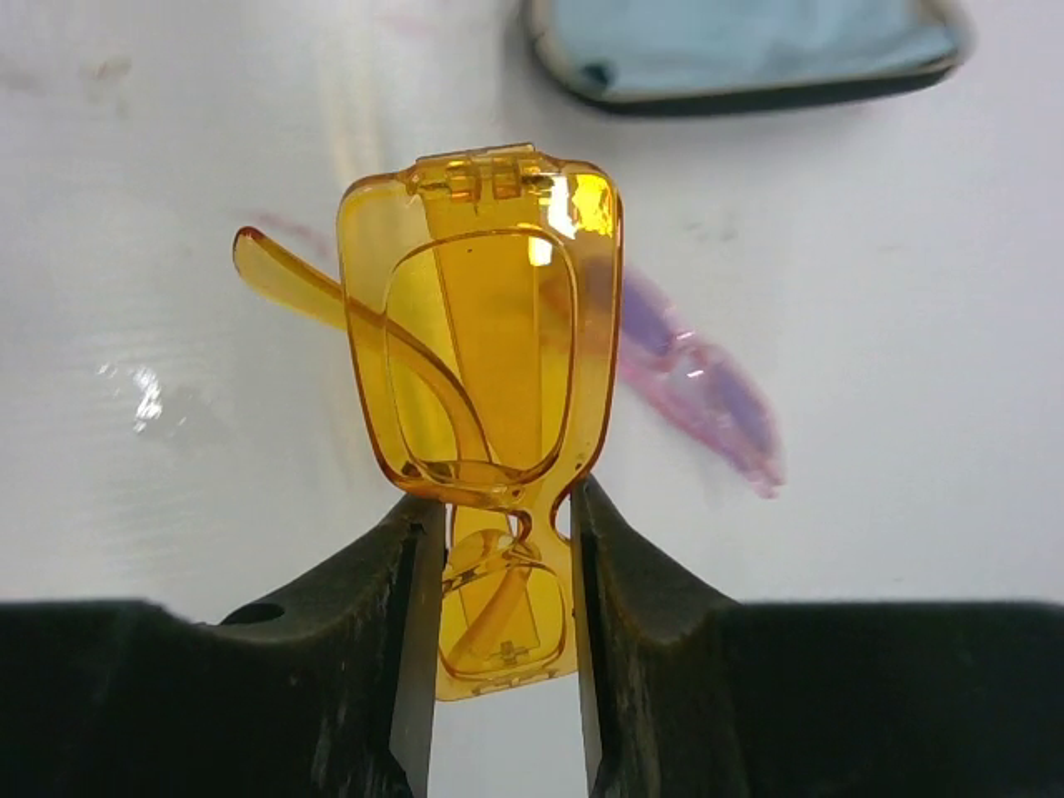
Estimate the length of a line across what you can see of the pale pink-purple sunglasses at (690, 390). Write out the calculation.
Physical size ≈ 4.1 cm
Opposite edges: (664, 418), (725, 353)
Apparent size = √((725 − 664)² + (418 − 353)²) = 89 px
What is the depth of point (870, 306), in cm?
30.7
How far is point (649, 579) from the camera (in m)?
0.086
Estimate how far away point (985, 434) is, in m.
0.364
